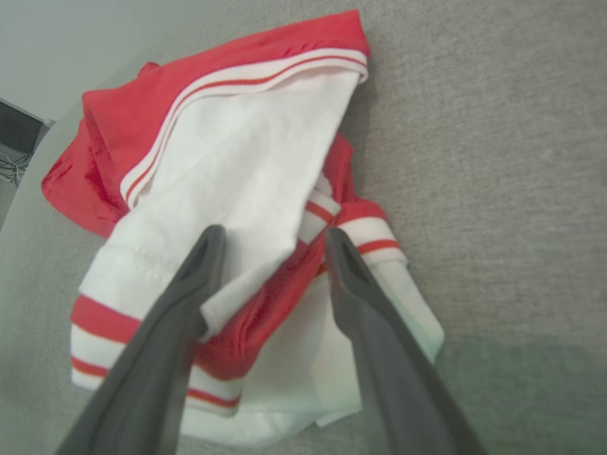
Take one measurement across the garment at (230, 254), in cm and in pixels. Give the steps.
Real size ≈ 18.5 cm
Opposite edges: (179, 60), (279, 437)
Apparent size = √((279 − 179)² + (437 − 60)²) = 390 px
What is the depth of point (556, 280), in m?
0.100
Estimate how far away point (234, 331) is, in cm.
9.2
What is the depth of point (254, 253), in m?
0.105
